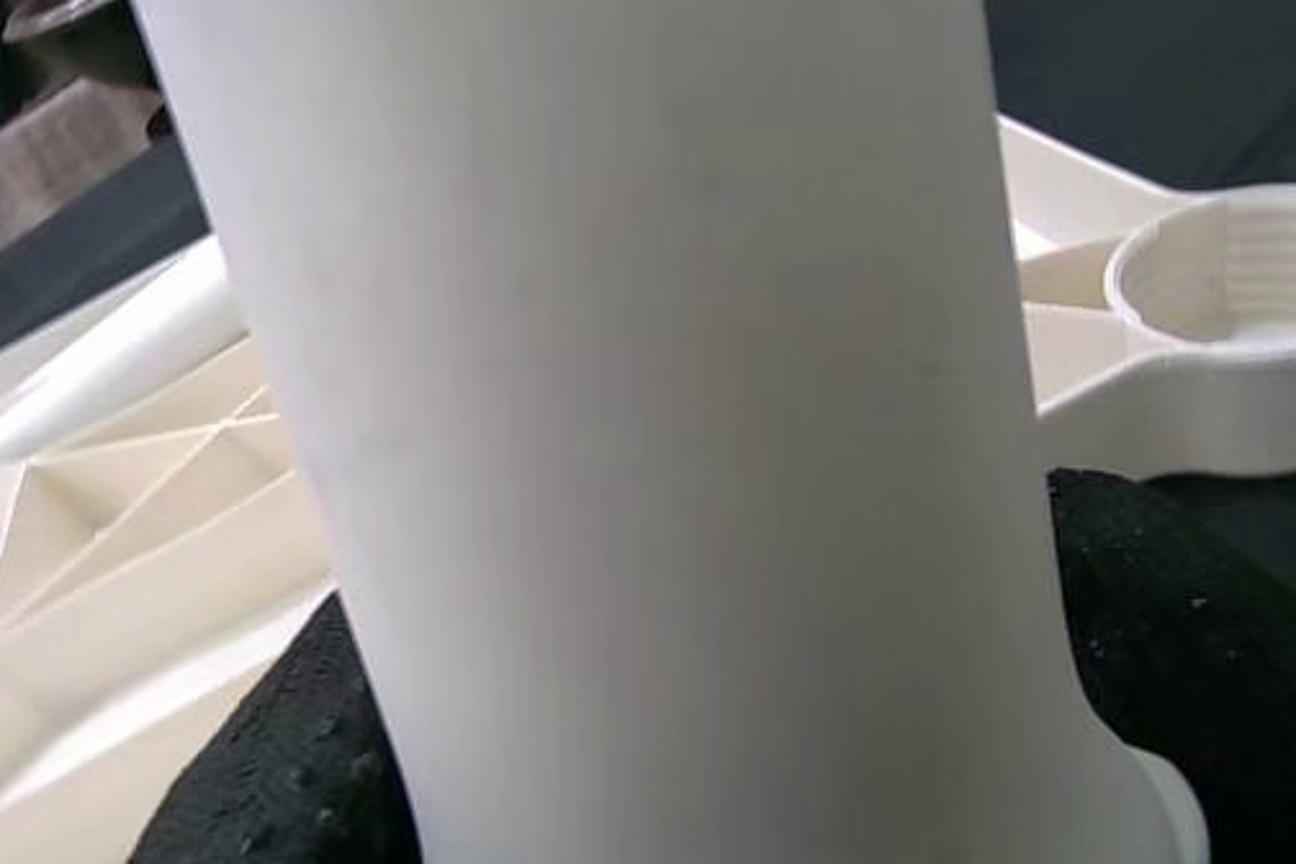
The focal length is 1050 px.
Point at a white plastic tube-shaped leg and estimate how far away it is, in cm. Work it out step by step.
Position in the image: (597, 163)
Opposite edges: (330, 523), (1026, 370)
Apparent size = √((1026 − 330)² + (523 − 370)²) = 713 px
Physical size ≈ 4.1 cm
Distance from the camera = focal length × physical size ÷ apparent size = 1050 × 4.1 ÷ 713 = 6.0 cm
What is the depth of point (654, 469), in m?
0.06
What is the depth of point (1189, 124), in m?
0.31
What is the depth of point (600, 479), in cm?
5.7
